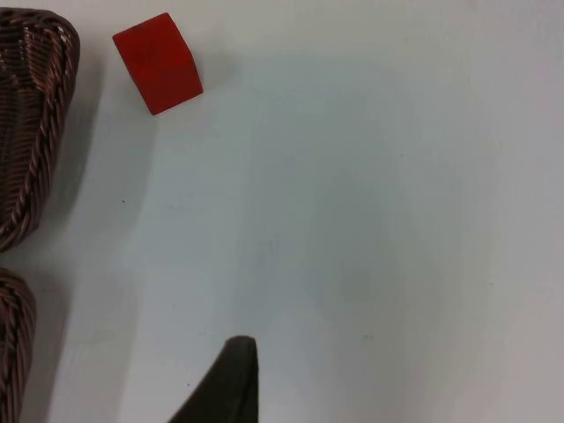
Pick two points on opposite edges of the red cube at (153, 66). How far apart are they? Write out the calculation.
Real size ≈ 4.9 cm
Edge pixels: (131, 77), (188, 49)
Apparent size = √((188 − 131)² + (77 − 49)²) = 64 px
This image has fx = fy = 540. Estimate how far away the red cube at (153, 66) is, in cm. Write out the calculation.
Distance = focal length × real size ÷ apparent size = 540 × 4.9 ÷ 64 = 41.3 cm
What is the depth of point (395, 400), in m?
0.372
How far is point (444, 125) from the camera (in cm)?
44.6
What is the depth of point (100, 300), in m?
0.401
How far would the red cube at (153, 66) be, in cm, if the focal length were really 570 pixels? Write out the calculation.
Distance = focal length × real size ÷ apparent size = 570 × 4.9 ÷ 64 = 43.6 cm
